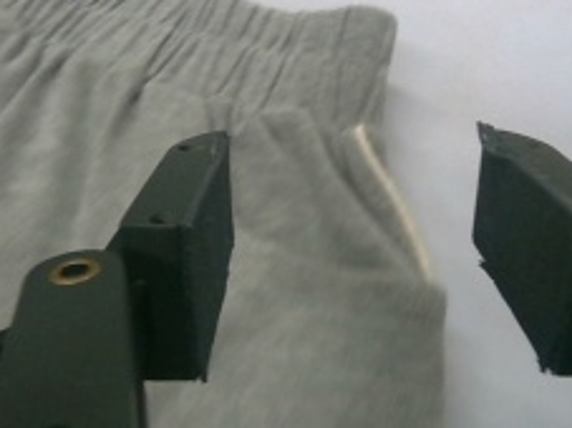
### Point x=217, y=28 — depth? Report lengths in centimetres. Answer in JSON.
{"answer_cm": 22.5}

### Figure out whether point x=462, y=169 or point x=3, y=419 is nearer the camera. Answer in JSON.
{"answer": "point x=3, y=419"}

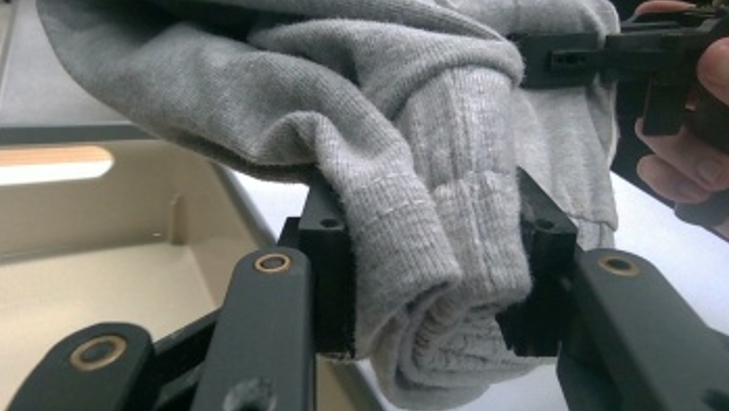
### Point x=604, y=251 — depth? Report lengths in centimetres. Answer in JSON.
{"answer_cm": 7.5}

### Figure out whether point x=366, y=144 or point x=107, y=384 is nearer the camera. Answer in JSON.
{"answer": "point x=107, y=384"}

